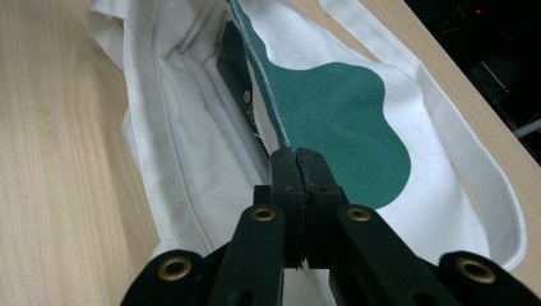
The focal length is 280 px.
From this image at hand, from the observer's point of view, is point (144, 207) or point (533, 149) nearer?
point (144, 207)

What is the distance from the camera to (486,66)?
182.7cm

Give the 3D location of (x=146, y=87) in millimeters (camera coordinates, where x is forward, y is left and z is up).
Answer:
(194, 87, 46)

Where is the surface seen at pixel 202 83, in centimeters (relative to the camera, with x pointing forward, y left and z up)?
(22.9, 5.6, 5.7)

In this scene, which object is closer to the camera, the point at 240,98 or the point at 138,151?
the point at 138,151

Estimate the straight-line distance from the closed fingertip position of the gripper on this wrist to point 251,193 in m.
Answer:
0.10

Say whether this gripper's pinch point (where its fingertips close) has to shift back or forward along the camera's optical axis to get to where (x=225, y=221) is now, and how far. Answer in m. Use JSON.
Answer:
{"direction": "forward", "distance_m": 0.076}

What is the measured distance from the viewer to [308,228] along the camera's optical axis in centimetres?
8.0

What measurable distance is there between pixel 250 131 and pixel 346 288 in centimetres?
18.9

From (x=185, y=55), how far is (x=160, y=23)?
0.03 m

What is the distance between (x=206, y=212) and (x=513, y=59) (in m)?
2.27

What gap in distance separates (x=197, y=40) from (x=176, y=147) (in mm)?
119

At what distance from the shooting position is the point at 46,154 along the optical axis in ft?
0.61

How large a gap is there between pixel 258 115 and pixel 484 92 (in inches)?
86.61

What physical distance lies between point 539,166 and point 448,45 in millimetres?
1636

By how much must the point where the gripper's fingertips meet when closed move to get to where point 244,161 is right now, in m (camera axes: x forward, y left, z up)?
(0.100, 0.028, 0.000)

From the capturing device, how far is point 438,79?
0.42m

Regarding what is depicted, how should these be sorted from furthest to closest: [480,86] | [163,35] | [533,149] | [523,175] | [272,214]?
[480,86], [533,149], [523,175], [163,35], [272,214]

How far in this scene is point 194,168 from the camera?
0.647ft

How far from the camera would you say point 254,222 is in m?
0.07

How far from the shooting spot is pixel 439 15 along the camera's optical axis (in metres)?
1.39

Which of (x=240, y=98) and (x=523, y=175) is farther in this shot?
(x=523, y=175)

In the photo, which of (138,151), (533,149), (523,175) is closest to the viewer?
(138,151)

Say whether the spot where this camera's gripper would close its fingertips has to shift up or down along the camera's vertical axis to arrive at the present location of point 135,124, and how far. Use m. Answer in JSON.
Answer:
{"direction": "up", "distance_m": 0.025}

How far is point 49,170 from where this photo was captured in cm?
18.1

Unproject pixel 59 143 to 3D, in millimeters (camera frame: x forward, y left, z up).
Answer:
(191, 146, 6)

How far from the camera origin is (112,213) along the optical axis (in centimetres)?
18.3
